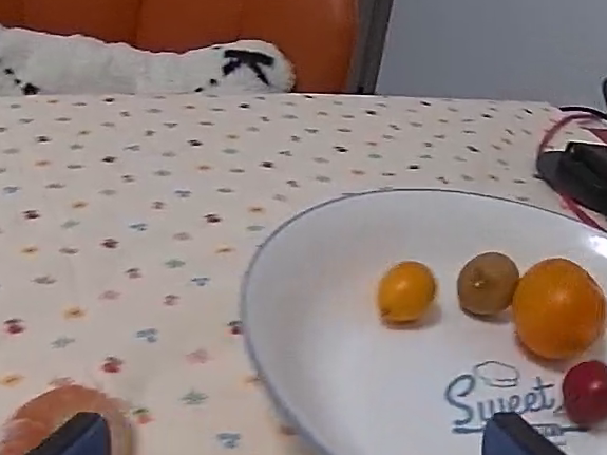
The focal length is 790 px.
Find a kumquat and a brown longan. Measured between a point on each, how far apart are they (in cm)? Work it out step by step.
Kumquat: at (406, 292), depth ≈ 31.1 cm
Brown longan: at (486, 282), depth ≈ 32.0 cm
Difference in the image plane ≈ 3.5 cm
Depth difference = 32.0 - 31.1 = 0.9 cm
Straight-line distance = √(difference in the image plane² + depth difference²) = √(3.5² + 0.9²) = 3.6 cm
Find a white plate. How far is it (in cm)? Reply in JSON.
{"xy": [362, 380], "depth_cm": 28.6}
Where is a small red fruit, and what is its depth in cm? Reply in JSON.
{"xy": [591, 391], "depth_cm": 27.1}
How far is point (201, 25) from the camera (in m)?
0.79
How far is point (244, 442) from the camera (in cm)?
25.7
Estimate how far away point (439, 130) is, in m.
0.53
